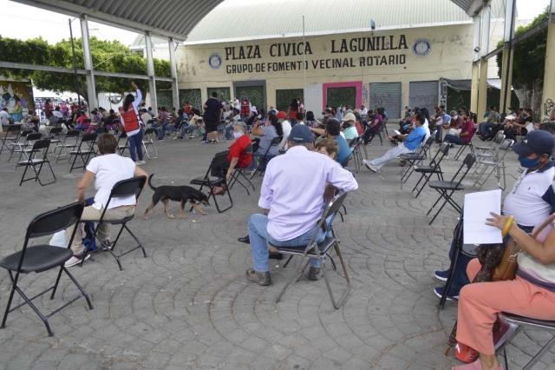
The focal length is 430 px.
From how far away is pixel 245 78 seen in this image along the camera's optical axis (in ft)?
98.2

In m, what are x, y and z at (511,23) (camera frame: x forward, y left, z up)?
(17.08, -9.27, 6.41)

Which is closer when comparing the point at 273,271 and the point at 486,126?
the point at 273,271

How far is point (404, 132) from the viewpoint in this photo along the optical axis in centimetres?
1438

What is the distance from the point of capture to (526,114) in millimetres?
14000

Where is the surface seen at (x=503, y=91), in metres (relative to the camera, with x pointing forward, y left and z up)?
(18.62, -9.77, 4.03)

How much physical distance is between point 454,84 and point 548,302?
85.4 feet

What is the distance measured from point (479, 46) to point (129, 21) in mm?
19006

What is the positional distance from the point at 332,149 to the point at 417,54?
80.7ft

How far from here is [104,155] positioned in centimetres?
443

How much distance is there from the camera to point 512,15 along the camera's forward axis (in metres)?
16.2

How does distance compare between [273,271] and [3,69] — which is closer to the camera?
[273,271]

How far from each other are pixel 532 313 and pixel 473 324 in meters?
0.31

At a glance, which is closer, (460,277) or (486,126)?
(460,277)

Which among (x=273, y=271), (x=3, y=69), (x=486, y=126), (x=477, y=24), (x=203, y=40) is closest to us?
(x=273, y=271)

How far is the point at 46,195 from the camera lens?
7.69 metres

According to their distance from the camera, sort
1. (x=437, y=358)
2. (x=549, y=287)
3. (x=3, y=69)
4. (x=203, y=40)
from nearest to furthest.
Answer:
1. (x=549, y=287)
2. (x=437, y=358)
3. (x=3, y=69)
4. (x=203, y=40)

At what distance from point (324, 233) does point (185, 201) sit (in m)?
3.00

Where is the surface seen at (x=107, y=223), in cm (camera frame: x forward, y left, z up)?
(455, 180, -41)

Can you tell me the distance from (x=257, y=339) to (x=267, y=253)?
3.09 ft

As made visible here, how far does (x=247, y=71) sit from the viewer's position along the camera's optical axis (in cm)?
2984

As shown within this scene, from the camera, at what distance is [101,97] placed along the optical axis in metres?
35.4

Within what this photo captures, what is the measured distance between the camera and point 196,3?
24766 millimetres
